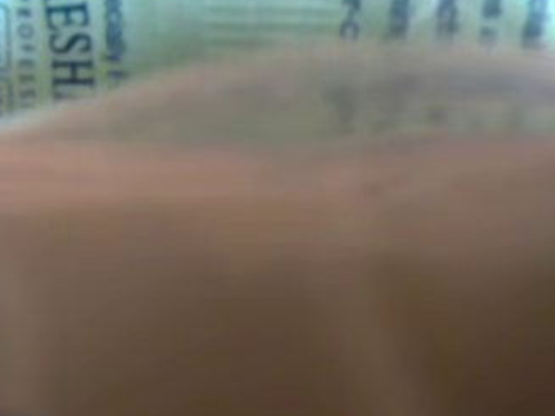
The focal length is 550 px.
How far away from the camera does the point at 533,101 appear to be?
0.116m

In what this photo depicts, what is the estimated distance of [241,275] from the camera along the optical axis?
0.102 metres

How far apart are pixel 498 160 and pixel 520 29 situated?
0.086 feet

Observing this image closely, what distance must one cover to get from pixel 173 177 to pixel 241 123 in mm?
17

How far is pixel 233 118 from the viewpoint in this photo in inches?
4.13

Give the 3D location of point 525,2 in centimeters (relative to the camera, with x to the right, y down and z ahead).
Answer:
(4.7, -4.0, 10.9)

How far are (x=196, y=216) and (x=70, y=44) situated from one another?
0.038 meters

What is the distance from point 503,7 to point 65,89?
84mm

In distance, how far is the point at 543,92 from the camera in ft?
0.379

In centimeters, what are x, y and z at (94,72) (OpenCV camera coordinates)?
(-3.3, -2.4, 9.5)

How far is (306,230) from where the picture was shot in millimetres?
108

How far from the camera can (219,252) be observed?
103 millimetres

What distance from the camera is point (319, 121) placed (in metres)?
0.109

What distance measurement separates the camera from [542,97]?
0.381ft

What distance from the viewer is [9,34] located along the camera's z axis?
0.091 m

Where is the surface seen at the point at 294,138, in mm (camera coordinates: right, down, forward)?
(3, -14, 109)
